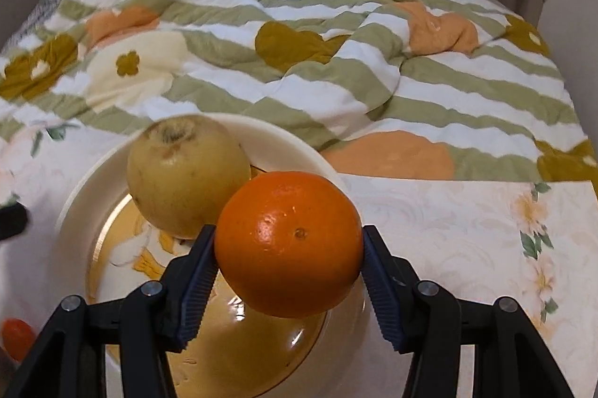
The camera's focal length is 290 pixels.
Which side of the image centre has room free of the pear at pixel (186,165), left or right?
Options: left | right
right
For a person standing where the camera is and facing the same way, which hand, right or left, is farther from the pear?
Options: left | right
right
If someone denied that the pear is nearer the camera than the small orange at pixel (288,237), would they be wrong or right?
Options: right | wrong
right
Would the small orange at pixel (288,237) need a longer hook than the pear to pull it in to the camera?
Options: yes | no
no
